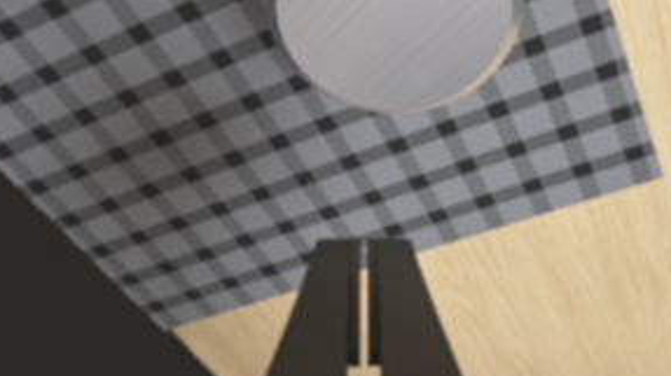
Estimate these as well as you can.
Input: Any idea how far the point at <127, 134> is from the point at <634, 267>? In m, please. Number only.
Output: 0.290
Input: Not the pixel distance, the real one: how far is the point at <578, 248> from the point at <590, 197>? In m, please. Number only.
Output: 0.042
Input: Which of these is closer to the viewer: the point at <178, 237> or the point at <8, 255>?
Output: point at <178, 237>
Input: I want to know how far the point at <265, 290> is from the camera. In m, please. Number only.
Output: 0.457
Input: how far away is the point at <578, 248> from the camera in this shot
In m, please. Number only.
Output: 0.420
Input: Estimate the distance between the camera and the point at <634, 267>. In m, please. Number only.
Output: 0.427
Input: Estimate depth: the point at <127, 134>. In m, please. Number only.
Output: 0.385
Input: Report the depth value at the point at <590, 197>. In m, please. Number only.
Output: 0.391
